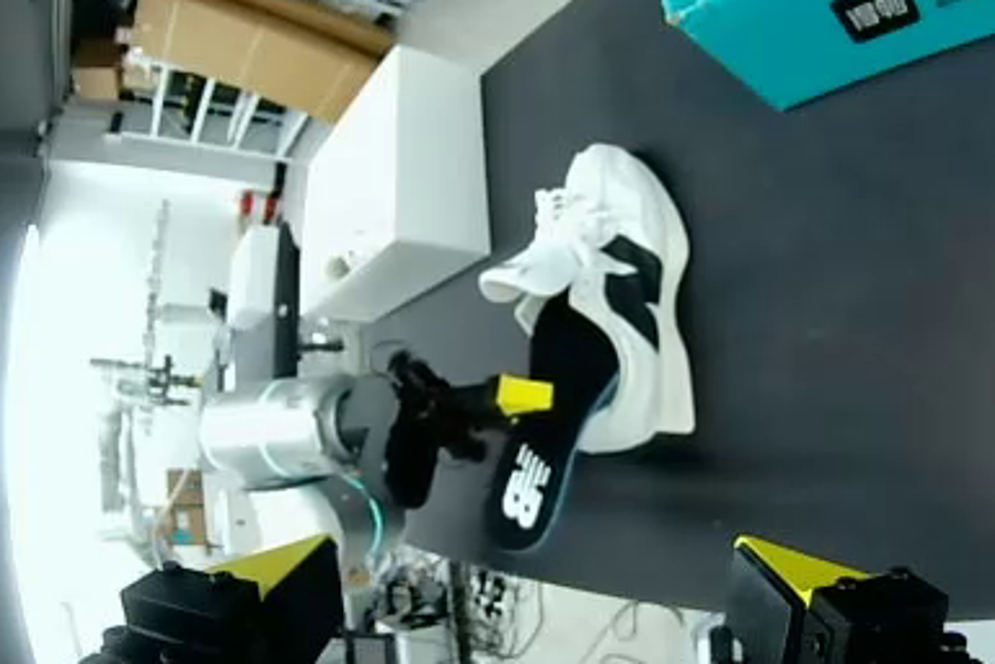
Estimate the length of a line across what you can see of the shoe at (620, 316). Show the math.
Actual size ≈ 25.1 cm
Edges: (544, 193), (692, 430)
Apparent size = √((692 − 544)² + (430 − 193)²) = 279 px
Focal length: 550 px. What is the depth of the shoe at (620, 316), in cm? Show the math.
Distance from the camera = focal length × actual size / apparent size = 550 × 25.1 / 279 = 49.5 cm
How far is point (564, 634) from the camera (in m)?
1.612
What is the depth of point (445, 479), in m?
0.758
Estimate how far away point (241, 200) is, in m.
4.483
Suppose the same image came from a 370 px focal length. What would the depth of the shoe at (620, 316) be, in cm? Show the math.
Distance from the camera = focal length × actual size / apparent size = 370 × 25.1 / 279 = 33.3 cm
